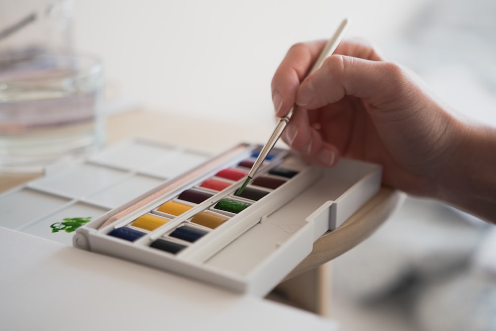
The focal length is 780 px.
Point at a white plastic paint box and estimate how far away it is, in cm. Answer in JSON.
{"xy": [231, 221], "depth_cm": 36.5}
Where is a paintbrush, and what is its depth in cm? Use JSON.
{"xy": [288, 117], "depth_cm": 43.3}
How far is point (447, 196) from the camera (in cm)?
48.1
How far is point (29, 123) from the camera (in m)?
0.483
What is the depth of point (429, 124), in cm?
43.2
